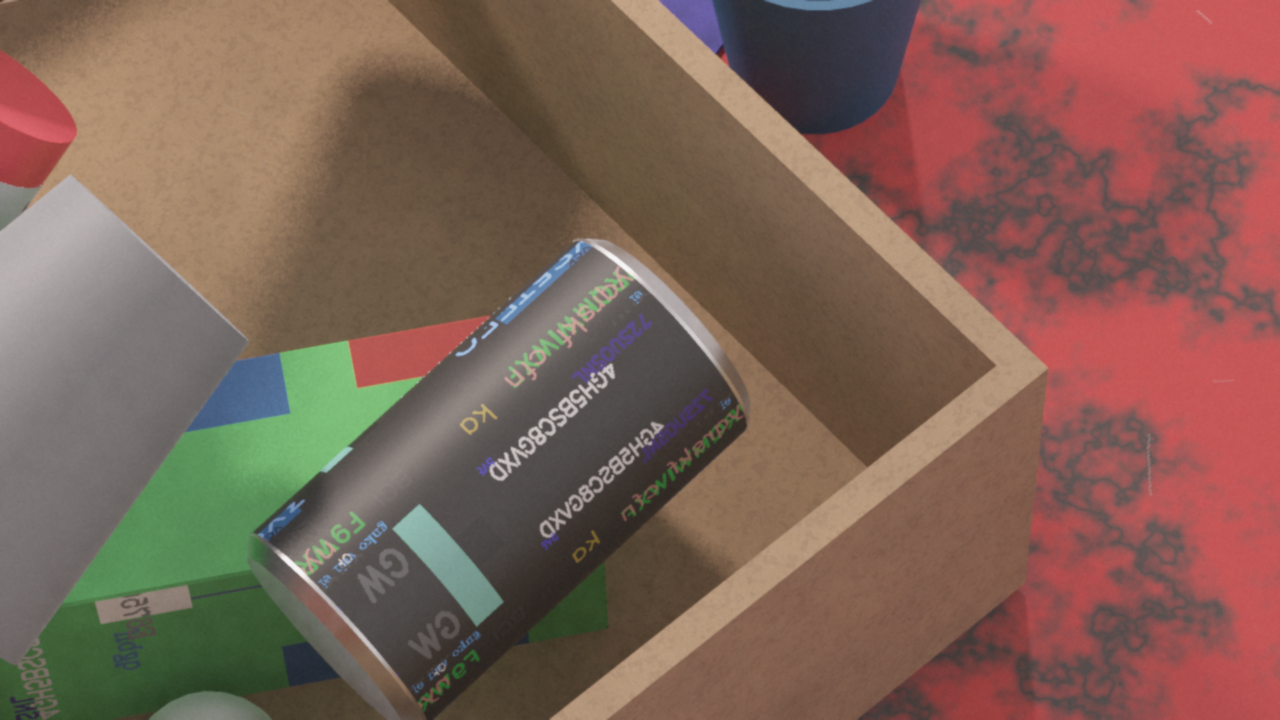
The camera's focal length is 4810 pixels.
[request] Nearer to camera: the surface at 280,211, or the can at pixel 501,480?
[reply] the can at pixel 501,480
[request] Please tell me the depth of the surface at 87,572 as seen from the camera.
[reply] approx. 125 cm
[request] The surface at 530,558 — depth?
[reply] approx. 120 cm
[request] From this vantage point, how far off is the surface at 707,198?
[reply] approx. 131 cm
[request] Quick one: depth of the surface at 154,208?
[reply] approx. 139 cm
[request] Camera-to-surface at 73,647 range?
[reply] approx. 127 cm
